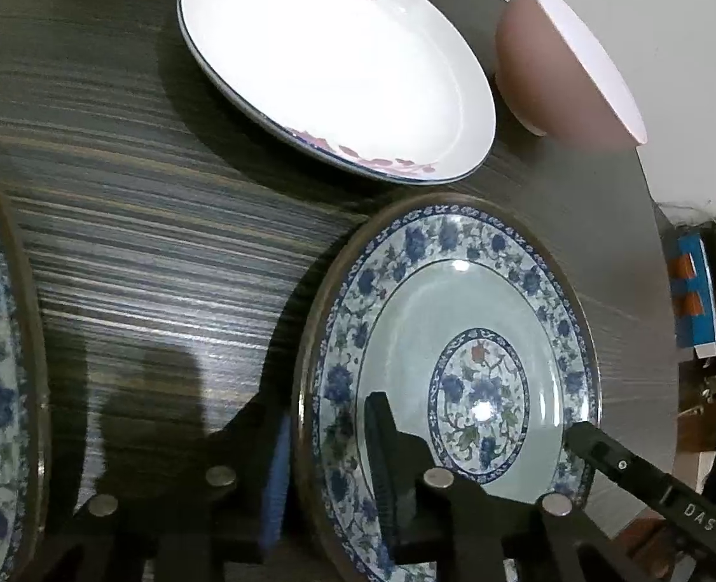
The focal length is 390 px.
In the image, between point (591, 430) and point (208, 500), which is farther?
point (591, 430)

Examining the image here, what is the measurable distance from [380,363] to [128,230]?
10.1 centimetres

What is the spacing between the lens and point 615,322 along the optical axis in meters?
0.283

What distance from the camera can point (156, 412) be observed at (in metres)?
0.105

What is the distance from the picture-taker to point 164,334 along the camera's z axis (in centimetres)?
11.3

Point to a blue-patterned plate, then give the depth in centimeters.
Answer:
[465, 317], 17.7 centimeters

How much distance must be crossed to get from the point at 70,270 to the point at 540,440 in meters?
0.227

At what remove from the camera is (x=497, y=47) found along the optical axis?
0.239m

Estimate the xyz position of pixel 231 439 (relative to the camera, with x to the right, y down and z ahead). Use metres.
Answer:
(-0.031, 0.037, 0.091)

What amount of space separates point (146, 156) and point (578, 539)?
0.168m

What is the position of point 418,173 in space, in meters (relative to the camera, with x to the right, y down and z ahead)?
(0.025, -0.048, 0.156)

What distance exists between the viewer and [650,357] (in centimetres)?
32.7

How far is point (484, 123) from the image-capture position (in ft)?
0.640

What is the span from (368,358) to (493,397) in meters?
0.076

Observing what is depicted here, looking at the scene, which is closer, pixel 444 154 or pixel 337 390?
pixel 337 390

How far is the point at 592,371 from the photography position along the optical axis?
204mm

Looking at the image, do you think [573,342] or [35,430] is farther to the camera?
[573,342]

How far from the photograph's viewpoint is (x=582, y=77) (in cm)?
18.8

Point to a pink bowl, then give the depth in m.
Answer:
(559, 69), 0.197 m
